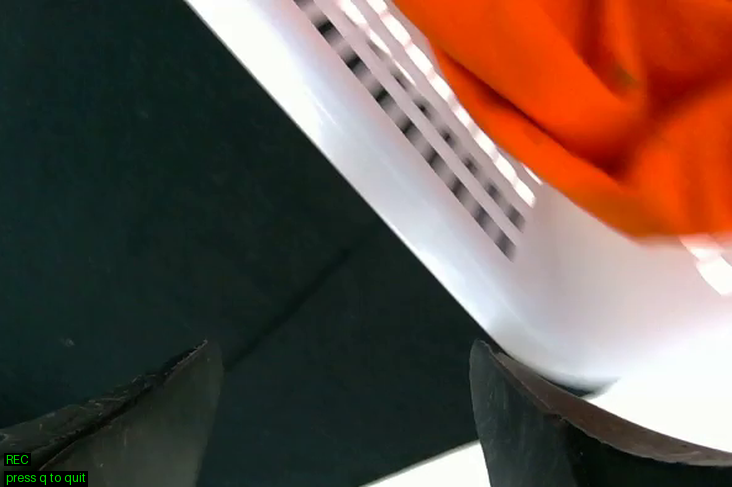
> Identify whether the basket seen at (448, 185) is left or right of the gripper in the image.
Right
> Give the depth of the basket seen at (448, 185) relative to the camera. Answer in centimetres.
22.5 centimeters
